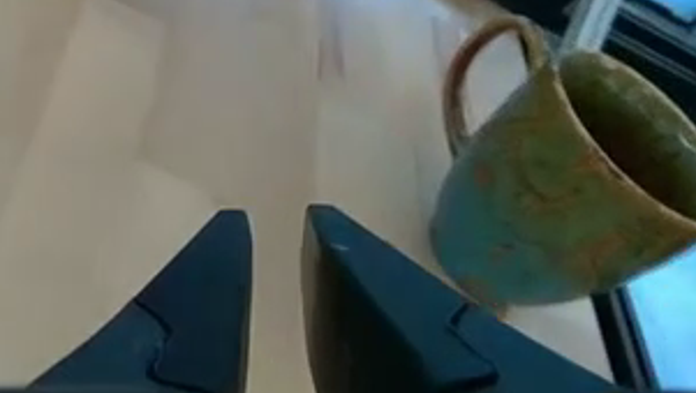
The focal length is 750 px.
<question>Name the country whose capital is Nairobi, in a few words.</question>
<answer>Kenya</answer>
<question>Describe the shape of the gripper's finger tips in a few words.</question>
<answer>Tapered, angular wedges</answer>
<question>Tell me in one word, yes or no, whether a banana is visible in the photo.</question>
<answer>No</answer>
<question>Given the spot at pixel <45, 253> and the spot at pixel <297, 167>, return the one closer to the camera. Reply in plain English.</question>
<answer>The spot at pixel <45, 253> sits closer.</answer>
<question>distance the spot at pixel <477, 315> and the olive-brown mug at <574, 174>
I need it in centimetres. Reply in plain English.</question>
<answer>Approximately 26.7 centimeters.</answer>
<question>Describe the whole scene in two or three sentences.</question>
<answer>A mottled green, blue and brown mug with a looped handle is at the right, over a pale wooden surface. Two dark gripper fingers reach in from the bottom of the view. Dark frame-like edges and a bright bluish area are visible along the right side.</answer>
